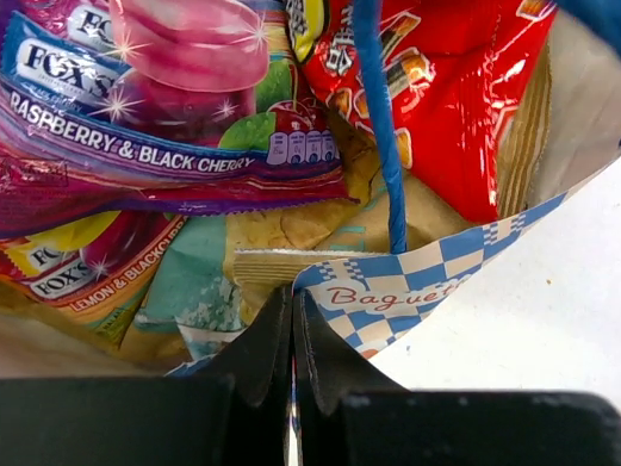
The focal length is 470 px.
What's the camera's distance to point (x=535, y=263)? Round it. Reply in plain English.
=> Judging by eye, point (x=535, y=263) is 39 cm from the camera.
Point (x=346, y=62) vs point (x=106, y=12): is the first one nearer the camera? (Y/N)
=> N.
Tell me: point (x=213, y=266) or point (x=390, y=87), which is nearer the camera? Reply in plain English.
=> From the camera's viewpoint, the closer of point (x=213, y=266) and point (x=390, y=87) is point (x=390, y=87).
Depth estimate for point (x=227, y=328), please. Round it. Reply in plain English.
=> Point (x=227, y=328) appears at a camera distance of 18 cm.
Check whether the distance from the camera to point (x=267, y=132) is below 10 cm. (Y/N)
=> N.
